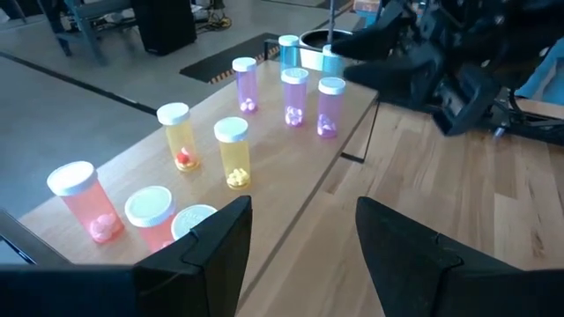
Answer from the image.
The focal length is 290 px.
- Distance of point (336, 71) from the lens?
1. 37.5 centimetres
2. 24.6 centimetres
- 1
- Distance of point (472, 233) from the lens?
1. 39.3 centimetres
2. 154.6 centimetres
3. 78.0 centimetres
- 1
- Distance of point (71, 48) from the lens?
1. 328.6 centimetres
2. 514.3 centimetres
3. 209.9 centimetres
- 1
